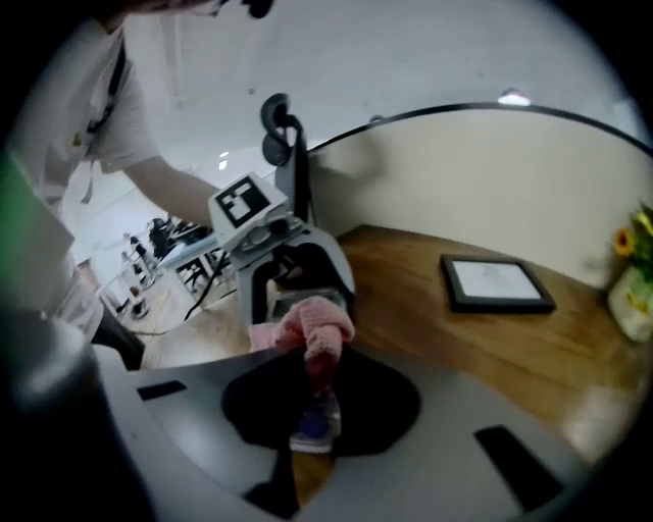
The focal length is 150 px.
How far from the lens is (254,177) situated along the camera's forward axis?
165mm

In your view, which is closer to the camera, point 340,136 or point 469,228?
point 469,228

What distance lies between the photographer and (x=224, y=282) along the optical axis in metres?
1.74

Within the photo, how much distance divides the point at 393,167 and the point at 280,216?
0.31 metres

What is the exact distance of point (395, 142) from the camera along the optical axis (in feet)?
0.92

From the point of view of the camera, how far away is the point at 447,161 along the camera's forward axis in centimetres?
22.2

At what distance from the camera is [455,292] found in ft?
0.50

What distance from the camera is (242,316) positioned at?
0.688ft

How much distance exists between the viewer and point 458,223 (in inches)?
10.10

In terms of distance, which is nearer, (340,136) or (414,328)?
(414,328)

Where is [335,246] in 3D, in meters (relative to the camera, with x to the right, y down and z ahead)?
(0.007, -0.020, 0.191)

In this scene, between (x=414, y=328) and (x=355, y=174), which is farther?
(x=355, y=174)

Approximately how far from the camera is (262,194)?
0.546 ft

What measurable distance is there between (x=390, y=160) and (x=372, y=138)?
0.08 m

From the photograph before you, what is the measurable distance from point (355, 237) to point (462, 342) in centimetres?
31.5

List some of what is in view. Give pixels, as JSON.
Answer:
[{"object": "cloth", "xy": [315, 328]}, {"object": "calculator", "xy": [317, 422]}]

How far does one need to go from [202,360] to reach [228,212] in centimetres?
19.2

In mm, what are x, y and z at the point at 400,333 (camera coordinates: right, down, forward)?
(74, 75, 144)
